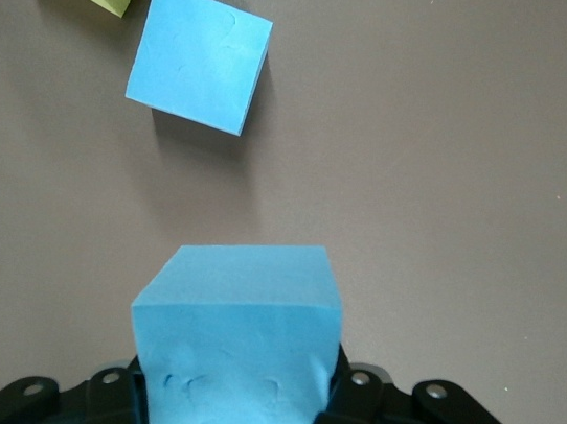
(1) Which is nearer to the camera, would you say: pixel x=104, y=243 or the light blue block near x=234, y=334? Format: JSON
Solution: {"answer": "light blue block near x=234, y=334"}
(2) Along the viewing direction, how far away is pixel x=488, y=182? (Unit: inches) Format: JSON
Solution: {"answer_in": 11.4}
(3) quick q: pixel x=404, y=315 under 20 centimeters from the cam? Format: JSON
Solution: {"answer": false}
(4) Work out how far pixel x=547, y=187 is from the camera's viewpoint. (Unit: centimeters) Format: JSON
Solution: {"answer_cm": 29.4}
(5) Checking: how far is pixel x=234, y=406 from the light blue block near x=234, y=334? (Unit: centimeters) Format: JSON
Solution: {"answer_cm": 2.3}
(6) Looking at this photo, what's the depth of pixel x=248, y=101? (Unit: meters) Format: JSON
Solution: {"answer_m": 0.207}
